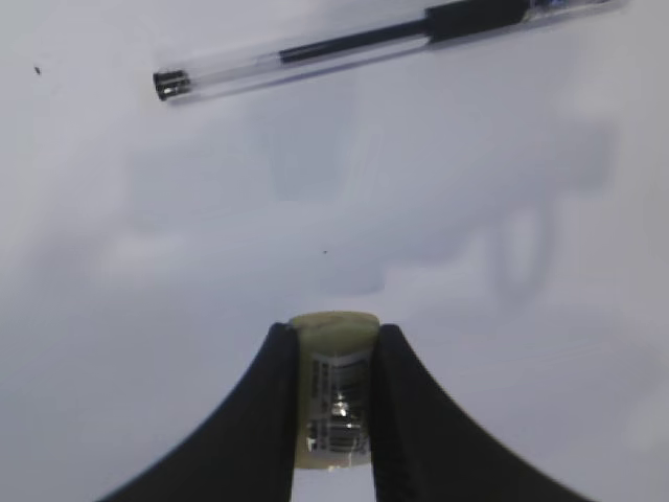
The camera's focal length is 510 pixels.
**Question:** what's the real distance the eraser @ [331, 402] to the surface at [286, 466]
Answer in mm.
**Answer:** 23mm

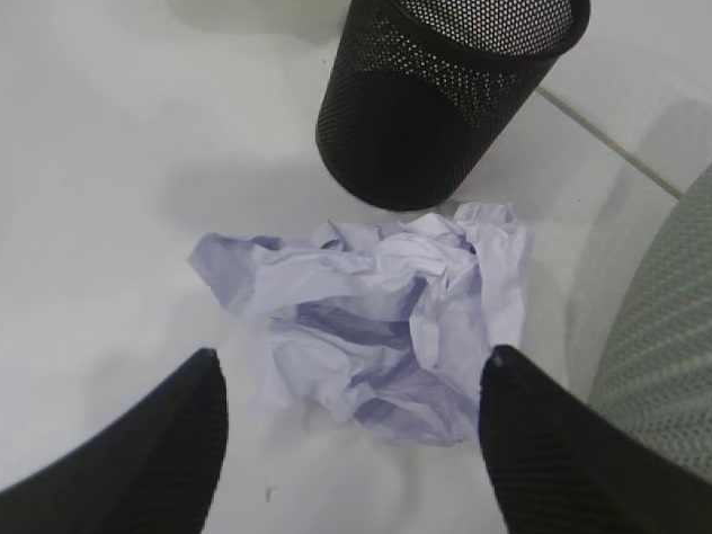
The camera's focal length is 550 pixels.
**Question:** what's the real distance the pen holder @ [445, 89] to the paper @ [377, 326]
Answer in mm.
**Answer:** 86mm

